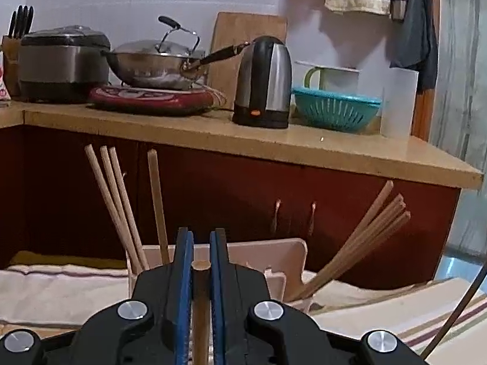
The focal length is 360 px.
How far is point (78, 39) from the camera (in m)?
1.008
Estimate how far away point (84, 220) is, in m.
0.891
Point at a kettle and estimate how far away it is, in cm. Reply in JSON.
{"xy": [265, 77], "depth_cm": 85.2}
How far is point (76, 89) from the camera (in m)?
1.031
